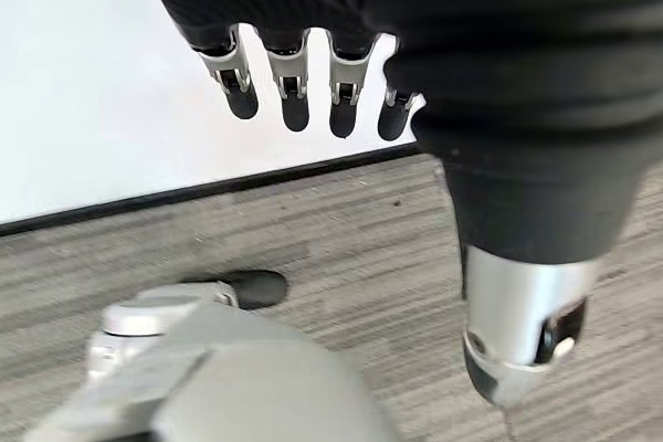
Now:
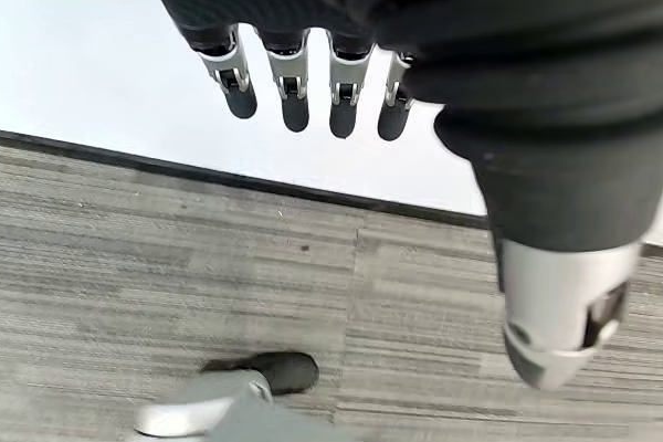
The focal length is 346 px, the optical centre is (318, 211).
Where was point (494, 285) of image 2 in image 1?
hidden
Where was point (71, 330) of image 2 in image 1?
hidden
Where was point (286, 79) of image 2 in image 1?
on the gripper
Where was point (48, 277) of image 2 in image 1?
hidden
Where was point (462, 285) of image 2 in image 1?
hidden
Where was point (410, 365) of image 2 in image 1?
hidden
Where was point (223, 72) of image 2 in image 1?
on the gripper
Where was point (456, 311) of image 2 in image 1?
hidden
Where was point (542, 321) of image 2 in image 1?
on the gripper
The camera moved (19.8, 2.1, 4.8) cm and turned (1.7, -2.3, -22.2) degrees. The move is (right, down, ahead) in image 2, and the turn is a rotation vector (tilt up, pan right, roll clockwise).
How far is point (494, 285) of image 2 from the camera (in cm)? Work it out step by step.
Match in image 1: hidden, so can't triangulate
Depth ≈ 61.9 cm
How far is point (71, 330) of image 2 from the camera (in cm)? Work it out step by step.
Match in image 1: hidden, so can't triangulate
Depth ≈ 50.9 cm
